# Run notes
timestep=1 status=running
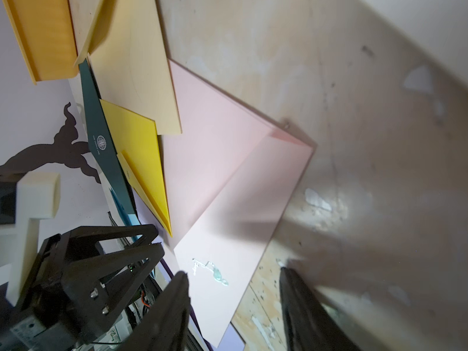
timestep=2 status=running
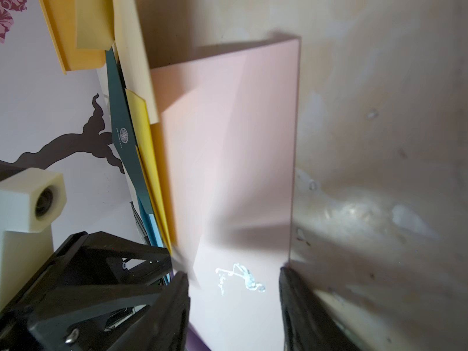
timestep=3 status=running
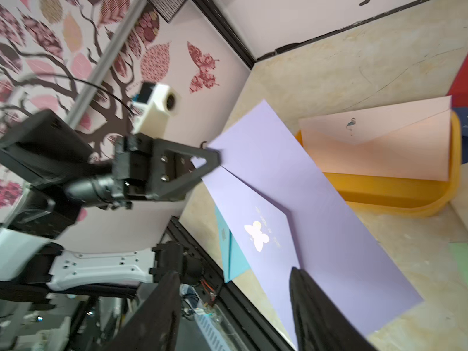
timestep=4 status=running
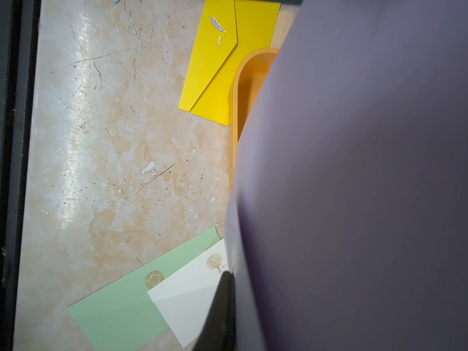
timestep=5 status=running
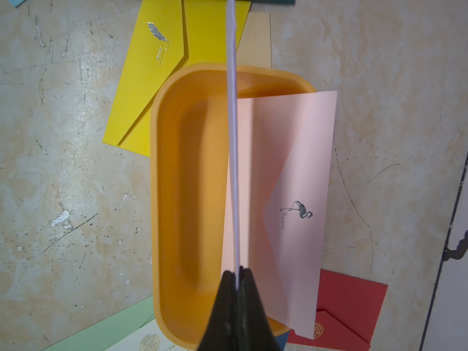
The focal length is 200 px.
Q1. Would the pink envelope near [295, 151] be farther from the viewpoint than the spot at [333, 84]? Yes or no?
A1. No.

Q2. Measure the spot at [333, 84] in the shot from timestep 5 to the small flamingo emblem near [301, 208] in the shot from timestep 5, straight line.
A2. Around 17.4 centimeters.

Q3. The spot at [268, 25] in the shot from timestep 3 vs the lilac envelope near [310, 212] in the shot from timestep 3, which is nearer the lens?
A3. The lilac envelope near [310, 212] in the shot from timestep 3 is the nearer one.

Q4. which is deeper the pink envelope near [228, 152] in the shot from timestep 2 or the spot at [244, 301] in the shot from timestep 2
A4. The spot at [244, 301] in the shot from timestep 2, I'd say.

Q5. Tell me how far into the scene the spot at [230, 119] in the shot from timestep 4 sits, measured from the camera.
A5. Depth: 26.7 centimeters.

